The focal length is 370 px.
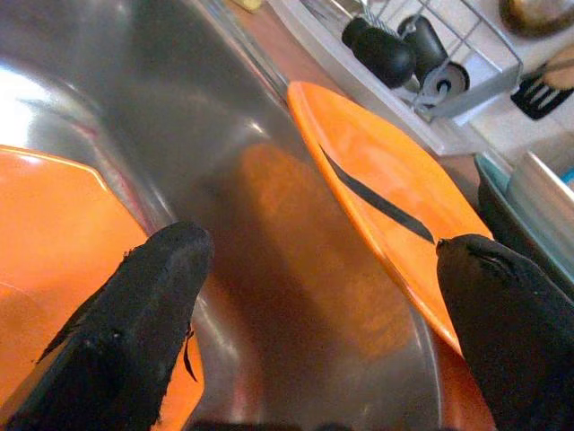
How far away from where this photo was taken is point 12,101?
10.64 inches

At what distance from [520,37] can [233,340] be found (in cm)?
70.9

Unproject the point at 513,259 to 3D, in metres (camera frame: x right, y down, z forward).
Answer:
(0.049, 0.009, 0.080)

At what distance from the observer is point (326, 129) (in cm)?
19.4

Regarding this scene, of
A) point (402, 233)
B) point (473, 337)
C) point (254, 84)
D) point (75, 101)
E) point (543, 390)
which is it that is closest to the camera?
point (543, 390)

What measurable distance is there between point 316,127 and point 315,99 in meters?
0.034

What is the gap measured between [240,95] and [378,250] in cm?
16.8

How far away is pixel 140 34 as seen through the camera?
0.864 ft

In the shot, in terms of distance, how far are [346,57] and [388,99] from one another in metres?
0.060

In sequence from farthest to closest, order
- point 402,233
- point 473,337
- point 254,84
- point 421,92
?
point 421,92 → point 254,84 → point 402,233 → point 473,337

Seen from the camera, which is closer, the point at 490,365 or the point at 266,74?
the point at 490,365

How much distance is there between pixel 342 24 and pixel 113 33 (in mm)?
230

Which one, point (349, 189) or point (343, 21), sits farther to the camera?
point (343, 21)

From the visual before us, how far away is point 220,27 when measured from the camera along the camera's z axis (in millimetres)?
256

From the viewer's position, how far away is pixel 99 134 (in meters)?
0.298

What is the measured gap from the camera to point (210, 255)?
10.2cm

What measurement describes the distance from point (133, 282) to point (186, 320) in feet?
0.065

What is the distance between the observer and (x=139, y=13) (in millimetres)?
258

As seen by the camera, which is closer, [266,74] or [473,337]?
[473,337]

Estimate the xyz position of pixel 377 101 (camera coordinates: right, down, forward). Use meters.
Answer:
(0.085, -0.113, 0.359)

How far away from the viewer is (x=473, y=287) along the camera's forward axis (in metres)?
0.084

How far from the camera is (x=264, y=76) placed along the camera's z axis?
9.64 inches

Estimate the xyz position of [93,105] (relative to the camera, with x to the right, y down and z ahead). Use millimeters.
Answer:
(-159, -90, 294)
